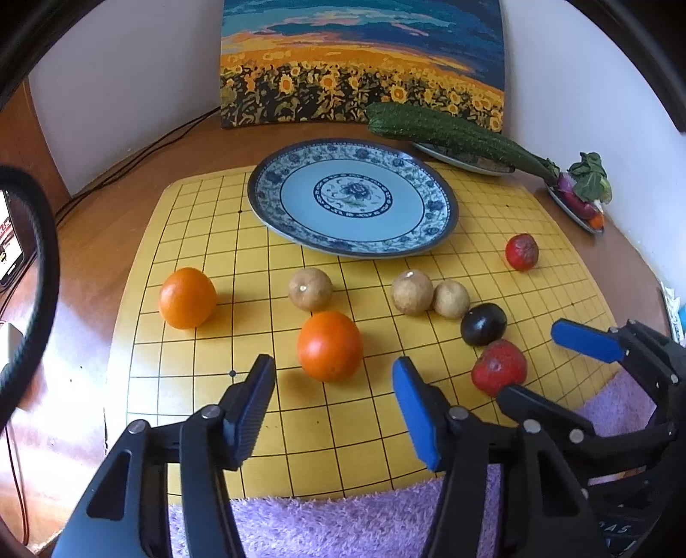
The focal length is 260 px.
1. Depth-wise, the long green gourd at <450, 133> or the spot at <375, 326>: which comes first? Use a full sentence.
The nearer to the camera, of the long green gourd at <450, 133> and the spot at <375, 326>, is the spot at <375, 326>.
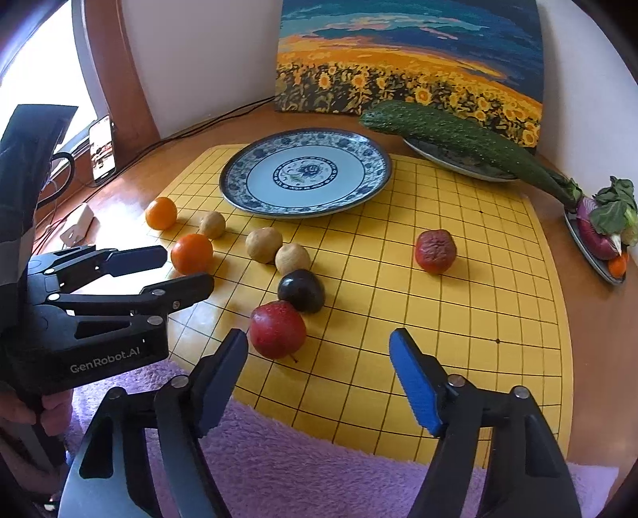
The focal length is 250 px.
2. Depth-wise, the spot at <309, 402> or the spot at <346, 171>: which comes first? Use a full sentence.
The nearer to the camera, of the spot at <309, 402> and the spot at <346, 171>, is the spot at <309, 402>.
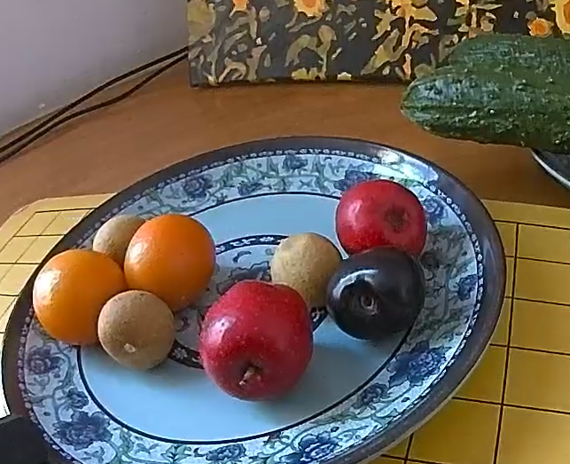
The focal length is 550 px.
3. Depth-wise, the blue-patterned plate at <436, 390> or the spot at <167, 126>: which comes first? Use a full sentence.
The nearer to the camera, of the blue-patterned plate at <436, 390> and the spot at <167, 126>, is the blue-patterned plate at <436, 390>.
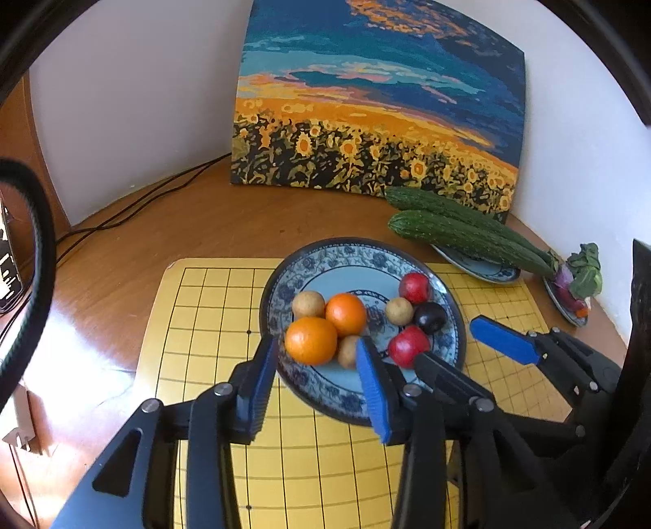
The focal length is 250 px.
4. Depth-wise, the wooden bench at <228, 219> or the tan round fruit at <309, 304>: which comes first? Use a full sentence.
The nearer to the camera, of the wooden bench at <228, 219> and the tan round fruit at <309, 304>, is the tan round fruit.
